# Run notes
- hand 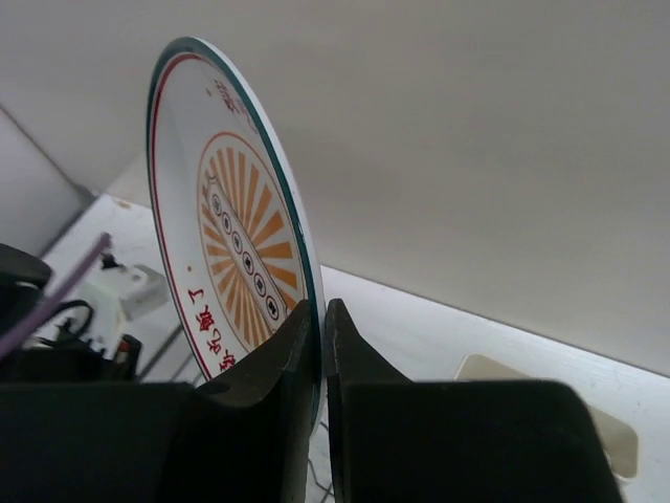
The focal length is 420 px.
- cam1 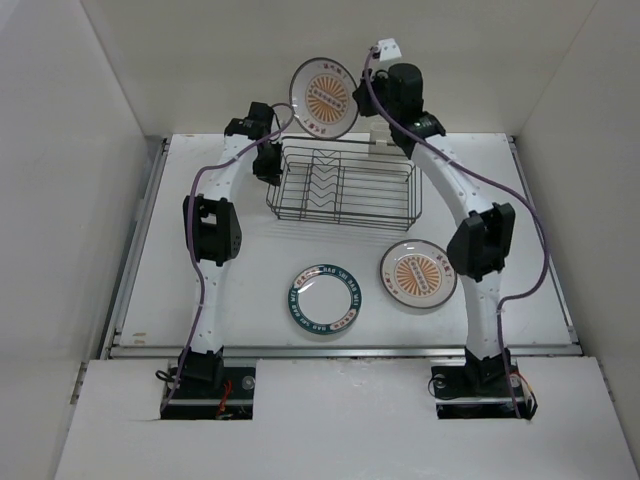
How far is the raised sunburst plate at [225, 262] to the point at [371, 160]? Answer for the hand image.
Around 0.181 m.
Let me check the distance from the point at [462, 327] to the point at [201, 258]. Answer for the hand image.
Approximately 0.342 m.
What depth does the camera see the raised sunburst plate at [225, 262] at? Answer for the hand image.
0.230 m, roughly.
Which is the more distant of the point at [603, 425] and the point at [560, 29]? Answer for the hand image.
My answer is the point at [603, 425].
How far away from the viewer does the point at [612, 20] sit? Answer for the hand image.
0.203 m.
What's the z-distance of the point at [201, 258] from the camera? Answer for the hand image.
It's 0.254 m away.
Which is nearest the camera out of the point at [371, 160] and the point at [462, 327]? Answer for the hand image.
Pretty sure it's the point at [371, 160].
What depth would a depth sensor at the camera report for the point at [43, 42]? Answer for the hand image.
It's 0.430 m away.
